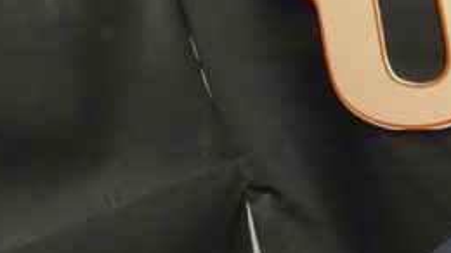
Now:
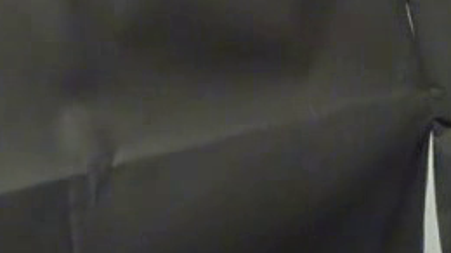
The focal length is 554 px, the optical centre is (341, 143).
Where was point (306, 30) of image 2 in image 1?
[92, 115]
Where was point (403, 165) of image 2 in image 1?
[222, 237]
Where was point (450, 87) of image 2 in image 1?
[257, 151]
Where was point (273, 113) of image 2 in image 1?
[68, 208]
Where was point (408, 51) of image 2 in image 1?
[207, 118]
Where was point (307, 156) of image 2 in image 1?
[113, 246]
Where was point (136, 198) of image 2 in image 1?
out of view
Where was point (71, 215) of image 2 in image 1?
out of view
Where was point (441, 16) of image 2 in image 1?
[236, 79]
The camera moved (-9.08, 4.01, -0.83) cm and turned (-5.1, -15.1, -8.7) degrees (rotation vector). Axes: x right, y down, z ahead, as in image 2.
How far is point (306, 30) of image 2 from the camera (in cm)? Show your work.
Match in image 1: (92, 115)
Lens distortion: too large to triangulate
Estimated depth ≈ 84.3 cm
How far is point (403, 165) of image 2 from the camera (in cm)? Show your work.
Match in image 1: (222, 237)
Lens distortion: too large to triangulate
Estimated depth ≈ 104.3 cm
